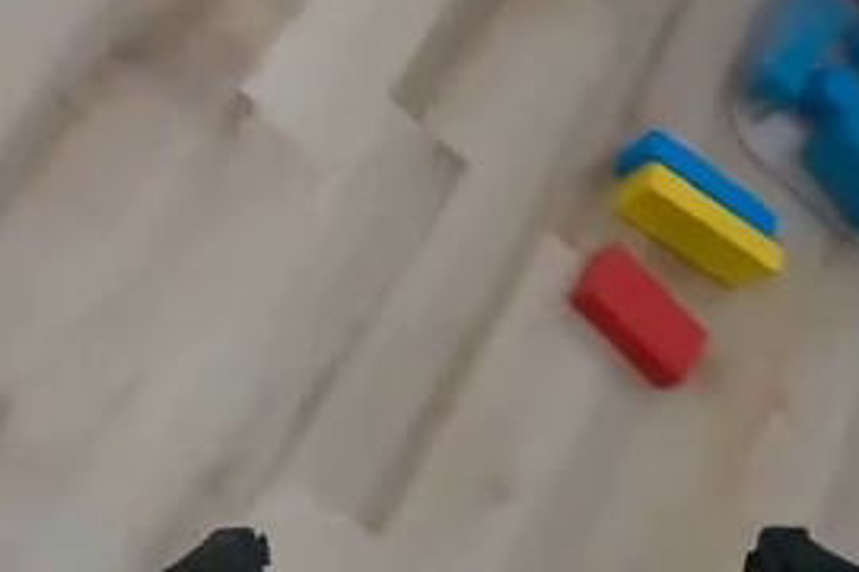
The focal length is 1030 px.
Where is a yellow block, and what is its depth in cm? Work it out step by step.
Pixel: (666, 204)
Endpoints: (624, 178), (766, 275)
Span in pixels = √((766 - 624)² + (275 - 178)²) = 172 px
Real span ≈ 7.8 cm
Depth = focal length · real span / span in pixels = 1030 · 7.8 / 172 = 46.7 cm
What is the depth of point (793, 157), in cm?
52.2
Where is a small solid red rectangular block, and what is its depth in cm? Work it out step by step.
Pixel: (621, 297)
Endpoints: (588, 265), (691, 368)
Span in pixels = √((691 - 588)² + (368 - 265)²) = 146 px
Real span ≈ 6.2 cm
Depth = focal length · real span / span in pixels = 1030 · 6.2 / 146 = 43.7 cm
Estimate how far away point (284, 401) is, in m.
0.356
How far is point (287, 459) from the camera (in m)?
0.351
